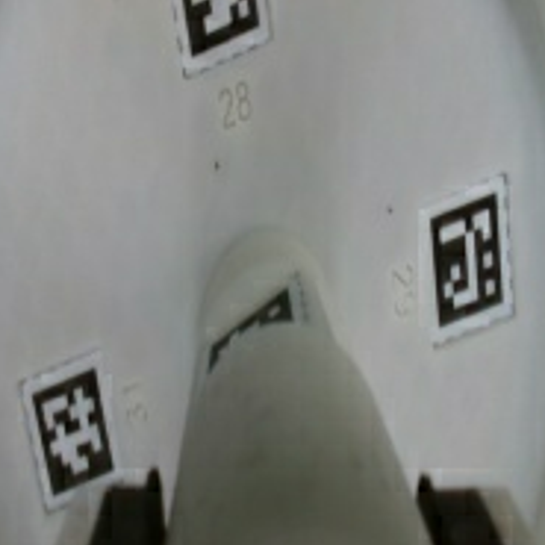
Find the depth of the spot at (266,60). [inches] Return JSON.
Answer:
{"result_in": 5.2}
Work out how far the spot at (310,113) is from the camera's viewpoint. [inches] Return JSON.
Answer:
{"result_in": 5.3}
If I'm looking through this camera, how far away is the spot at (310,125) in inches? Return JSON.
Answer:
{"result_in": 5.4}
